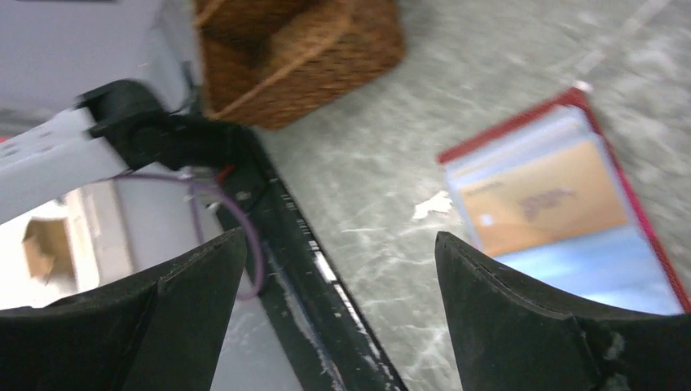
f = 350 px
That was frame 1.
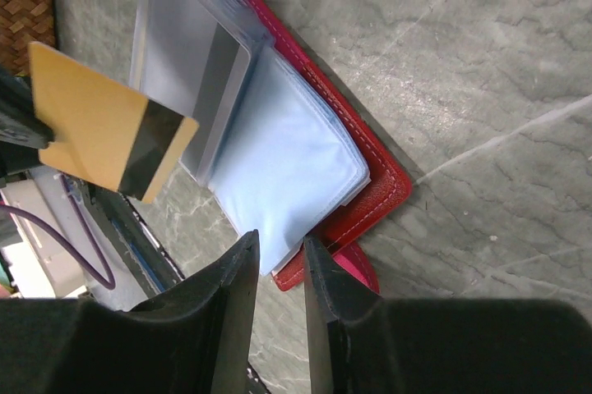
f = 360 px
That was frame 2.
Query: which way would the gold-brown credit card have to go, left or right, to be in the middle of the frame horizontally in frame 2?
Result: right
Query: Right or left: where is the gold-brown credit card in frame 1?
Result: right
